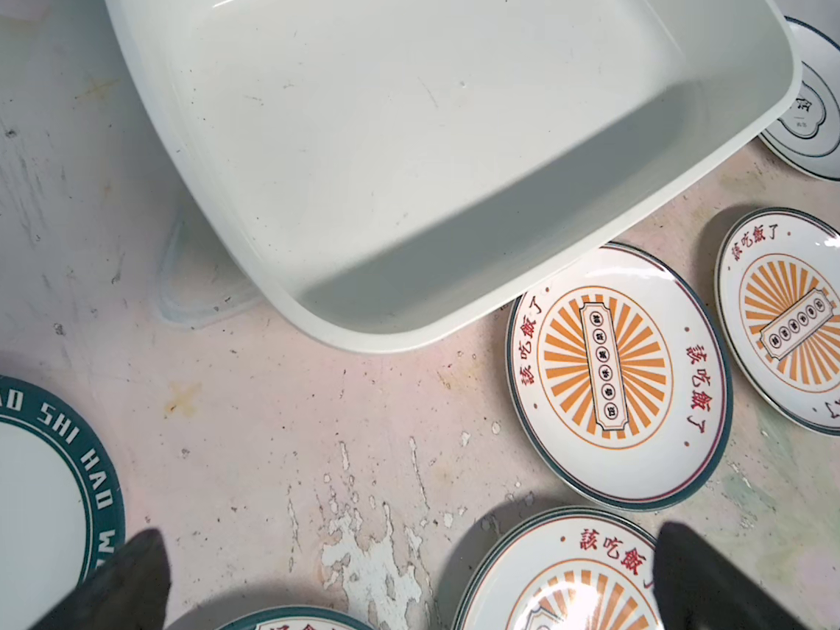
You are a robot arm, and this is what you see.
fingers to the ringed plate at x=615, y=354 how far
[1] 84.3 cm
[2] 52.4 cm
[3] 20.3 cm
[4] 32.6 cm
-> 4
